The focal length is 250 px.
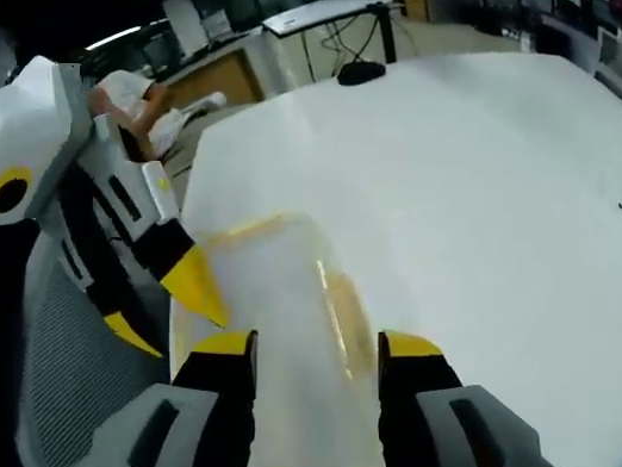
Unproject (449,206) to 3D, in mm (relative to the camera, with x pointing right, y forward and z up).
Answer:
(136, 220, 25)

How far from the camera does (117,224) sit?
9.9cm

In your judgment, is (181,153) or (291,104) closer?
(291,104)

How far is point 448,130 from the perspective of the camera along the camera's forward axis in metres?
0.279

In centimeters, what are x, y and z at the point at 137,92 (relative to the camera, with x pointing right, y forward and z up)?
(-65.2, 66.6, 51.8)

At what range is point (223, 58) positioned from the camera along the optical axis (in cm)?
140.1

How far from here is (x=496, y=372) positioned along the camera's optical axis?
5.11 inches

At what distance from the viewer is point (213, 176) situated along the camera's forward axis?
36.2 cm

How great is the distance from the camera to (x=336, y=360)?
6.98 inches

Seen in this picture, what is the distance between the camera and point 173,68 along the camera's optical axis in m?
1.435

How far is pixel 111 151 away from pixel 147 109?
829 millimetres

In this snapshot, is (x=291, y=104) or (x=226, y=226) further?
(x=291, y=104)

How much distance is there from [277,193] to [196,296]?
199 mm

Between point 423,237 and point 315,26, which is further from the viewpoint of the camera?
point 315,26

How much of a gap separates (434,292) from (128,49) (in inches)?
169.64

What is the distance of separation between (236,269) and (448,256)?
0.670ft

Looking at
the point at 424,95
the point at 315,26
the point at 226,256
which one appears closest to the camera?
the point at 226,256

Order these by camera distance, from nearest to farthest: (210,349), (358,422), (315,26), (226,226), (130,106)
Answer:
(210,349)
(358,422)
(226,226)
(315,26)
(130,106)

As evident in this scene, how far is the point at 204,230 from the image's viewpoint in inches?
11.83

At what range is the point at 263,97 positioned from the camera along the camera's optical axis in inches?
76.38

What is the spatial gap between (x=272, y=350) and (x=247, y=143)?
1.057 feet

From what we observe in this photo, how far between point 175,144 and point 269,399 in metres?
0.837

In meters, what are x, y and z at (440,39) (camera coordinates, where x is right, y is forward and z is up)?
(1.631, 2.153, 2.410)
